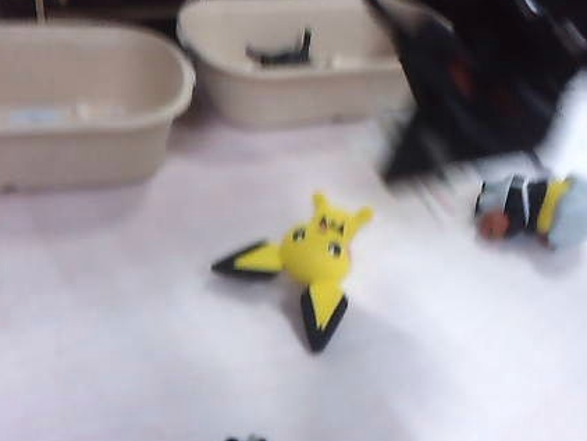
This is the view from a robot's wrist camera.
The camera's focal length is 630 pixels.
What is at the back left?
a beige plastic tub

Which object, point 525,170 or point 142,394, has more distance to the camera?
point 525,170

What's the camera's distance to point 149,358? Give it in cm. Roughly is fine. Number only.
26

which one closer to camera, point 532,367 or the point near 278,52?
point 532,367

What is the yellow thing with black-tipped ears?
It is a toy figure that looks like Pichu from Pokémon.

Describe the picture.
A slightly blurry view of a pale surface with a yellow toy figure lying in the middle, beige tubs behind it, and dark and multicoloured objects on the right.

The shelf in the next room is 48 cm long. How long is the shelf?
48 cm

